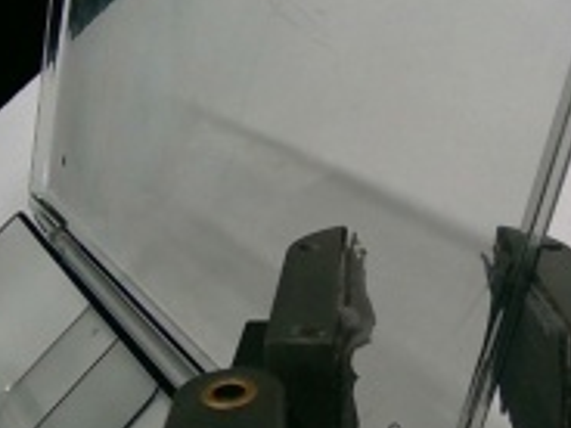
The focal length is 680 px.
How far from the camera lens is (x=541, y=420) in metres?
0.07

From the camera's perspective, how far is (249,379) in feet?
0.23

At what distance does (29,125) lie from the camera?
15.14 inches

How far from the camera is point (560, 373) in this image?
0.07 metres

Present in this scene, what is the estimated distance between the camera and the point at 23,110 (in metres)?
0.40
